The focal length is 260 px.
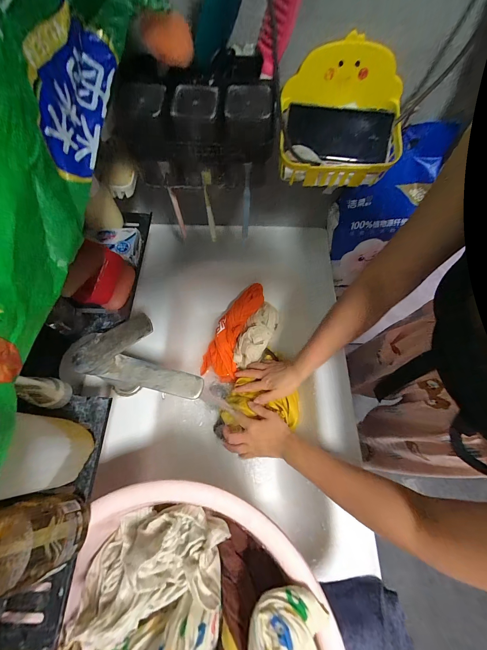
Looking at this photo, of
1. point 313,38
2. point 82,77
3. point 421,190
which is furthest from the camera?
point 421,190

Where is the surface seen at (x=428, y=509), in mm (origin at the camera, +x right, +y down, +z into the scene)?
(201, 201, 285)

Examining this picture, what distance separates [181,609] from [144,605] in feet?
0.14

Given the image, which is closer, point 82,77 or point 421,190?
point 82,77

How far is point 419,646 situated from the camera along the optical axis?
1011mm

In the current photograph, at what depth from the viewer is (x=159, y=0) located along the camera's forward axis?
301 millimetres

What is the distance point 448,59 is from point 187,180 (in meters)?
0.43

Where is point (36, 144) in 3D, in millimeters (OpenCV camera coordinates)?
(-142, -124, 179)

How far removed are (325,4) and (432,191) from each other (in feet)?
0.91

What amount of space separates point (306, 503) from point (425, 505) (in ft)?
0.82

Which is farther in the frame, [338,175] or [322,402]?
[322,402]

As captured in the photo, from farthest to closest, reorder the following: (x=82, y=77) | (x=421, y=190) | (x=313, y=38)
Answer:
(x=421, y=190), (x=313, y=38), (x=82, y=77)

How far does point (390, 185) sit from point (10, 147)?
1.970ft

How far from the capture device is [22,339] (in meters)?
0.16

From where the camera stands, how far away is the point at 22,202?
0.17 metres

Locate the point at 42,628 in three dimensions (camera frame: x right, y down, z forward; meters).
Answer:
(-0.201, 0.304, 0.263)

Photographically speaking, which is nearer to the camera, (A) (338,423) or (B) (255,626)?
(B) (255,626)

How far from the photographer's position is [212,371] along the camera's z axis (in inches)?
25.40

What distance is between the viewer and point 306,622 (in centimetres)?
25.7

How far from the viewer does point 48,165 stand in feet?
0.62

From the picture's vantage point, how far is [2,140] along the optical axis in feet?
0.51

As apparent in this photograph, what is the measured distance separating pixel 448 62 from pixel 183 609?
0.81 meters

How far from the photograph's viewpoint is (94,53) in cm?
24.8
